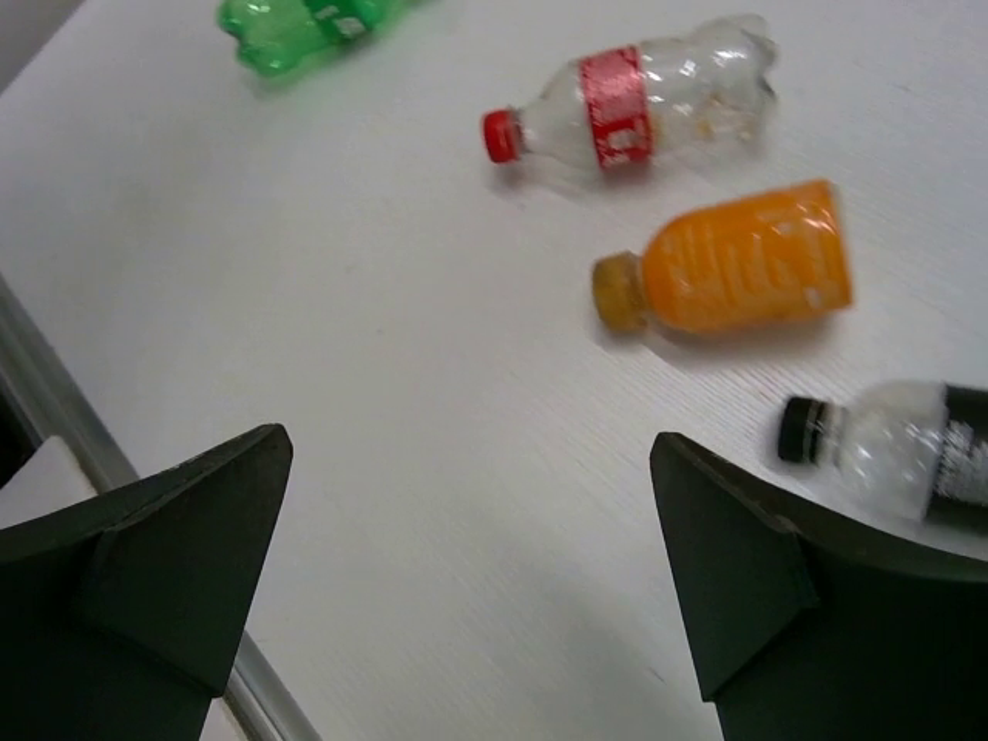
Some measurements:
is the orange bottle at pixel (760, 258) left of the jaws no
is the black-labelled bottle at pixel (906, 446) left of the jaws no
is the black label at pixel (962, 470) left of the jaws no
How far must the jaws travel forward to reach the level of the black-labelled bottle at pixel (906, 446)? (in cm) It's 5cm.
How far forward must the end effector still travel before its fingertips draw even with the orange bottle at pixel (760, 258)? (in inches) Still 5in.
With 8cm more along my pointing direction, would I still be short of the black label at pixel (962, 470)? no
